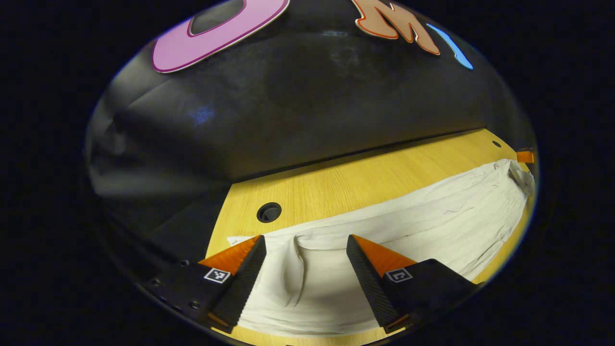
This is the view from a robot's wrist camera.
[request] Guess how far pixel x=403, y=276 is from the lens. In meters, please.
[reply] about 0.052 meters
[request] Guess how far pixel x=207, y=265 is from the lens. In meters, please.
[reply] about 0.071 meters
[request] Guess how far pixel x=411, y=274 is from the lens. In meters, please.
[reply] about 0.051 meters
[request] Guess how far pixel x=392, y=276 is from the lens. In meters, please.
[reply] about 0.057 meters
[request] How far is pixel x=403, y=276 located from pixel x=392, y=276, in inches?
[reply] about 0.3 inches
